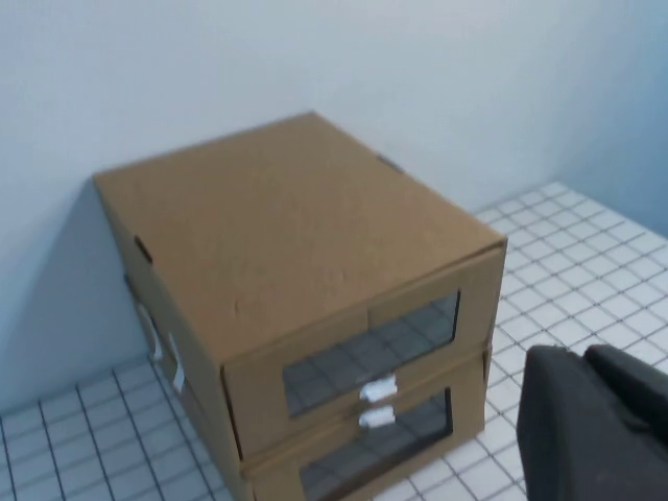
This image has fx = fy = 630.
Query: Give me the range from the camera to pixel (510,42).
Result: Around 0.883 meters.
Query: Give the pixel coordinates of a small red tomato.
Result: This image doesn't seem to have a small red tomato in it.
Query: Distance between the can at (542,278) and pixel (56,296) please
Result: There isn't a can in this view.
Query: Can you measure pixel (367,228) to the pale wall at (314,64)?
Result: About 0.287 meters.
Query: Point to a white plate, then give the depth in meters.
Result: I don't see any white plate in this image.
